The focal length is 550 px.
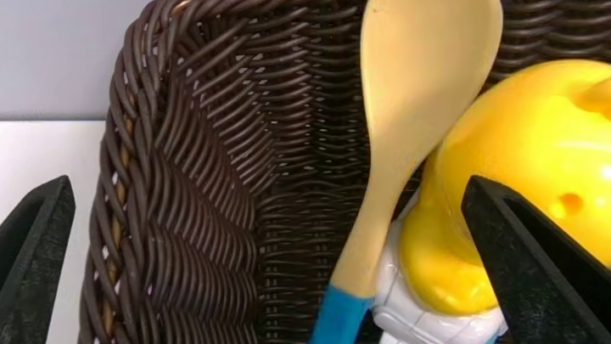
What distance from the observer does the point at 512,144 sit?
146mm

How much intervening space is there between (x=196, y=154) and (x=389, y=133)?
6.6 centimetres

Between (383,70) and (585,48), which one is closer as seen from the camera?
(383,70)

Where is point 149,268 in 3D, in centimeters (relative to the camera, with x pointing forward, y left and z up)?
(15.0, 4.4, -2.7)

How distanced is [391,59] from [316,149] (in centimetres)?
7.8

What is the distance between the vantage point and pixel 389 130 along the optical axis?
17.2 cm

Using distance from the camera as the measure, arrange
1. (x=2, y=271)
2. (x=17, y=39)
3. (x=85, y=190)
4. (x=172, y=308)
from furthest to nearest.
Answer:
(x=85, y=190) → (x=17, y=39) → (x=172, y=308) → (x=2, y=271)

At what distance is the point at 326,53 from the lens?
204mm

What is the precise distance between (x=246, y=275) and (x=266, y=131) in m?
0.060

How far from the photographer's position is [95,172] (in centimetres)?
27.1

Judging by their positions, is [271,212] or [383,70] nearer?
[383,70]

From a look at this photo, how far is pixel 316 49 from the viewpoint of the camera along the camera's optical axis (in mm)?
203

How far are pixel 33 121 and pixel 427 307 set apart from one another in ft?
0.748

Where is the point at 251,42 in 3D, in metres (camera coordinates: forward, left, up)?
(0.197, 0.020, 0.046)

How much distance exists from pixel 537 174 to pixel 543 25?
7.8cm

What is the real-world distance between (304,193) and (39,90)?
0.146m

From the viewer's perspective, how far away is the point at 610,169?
0.468 feet

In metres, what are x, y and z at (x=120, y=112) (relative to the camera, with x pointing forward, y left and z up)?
(0.163, 0.056, 0.018)

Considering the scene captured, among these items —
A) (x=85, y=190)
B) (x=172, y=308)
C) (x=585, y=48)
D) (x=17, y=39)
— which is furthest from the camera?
(x=85, y=190)

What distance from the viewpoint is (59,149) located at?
27.8cm

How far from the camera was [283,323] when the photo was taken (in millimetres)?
225

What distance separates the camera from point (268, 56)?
0.203 metres

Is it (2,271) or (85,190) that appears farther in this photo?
(85,190)
